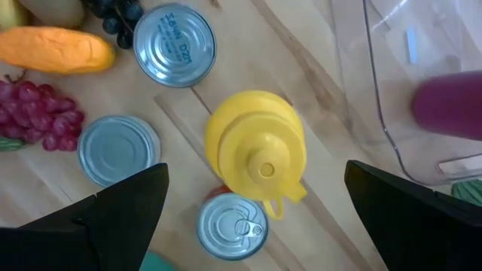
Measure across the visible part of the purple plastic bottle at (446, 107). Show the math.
Real size ≈ 6.7 cm
Edges: (446, 75), (446, 134)
Size in pixels = 134 − 75 = 59 px
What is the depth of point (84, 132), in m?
0.270
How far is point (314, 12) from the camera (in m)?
0.286
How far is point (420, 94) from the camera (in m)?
0.290
